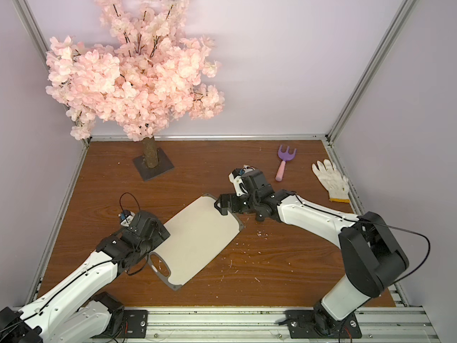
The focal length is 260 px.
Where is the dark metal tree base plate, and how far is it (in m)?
(164, 164), 1.141 m
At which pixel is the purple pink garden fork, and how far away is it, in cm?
(285, 156), 114.7 cm
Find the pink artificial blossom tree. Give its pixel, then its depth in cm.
(150, 76), 77.6 cm
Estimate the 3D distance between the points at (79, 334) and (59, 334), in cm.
5.2
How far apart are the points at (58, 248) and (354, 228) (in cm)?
91.7
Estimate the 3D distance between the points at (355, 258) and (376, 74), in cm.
81.1
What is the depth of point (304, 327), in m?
0.738
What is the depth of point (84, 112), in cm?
75.5
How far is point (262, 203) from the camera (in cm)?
68.9
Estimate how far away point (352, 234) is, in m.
0.467
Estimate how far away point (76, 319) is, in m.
0.568
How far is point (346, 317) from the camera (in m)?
0.615
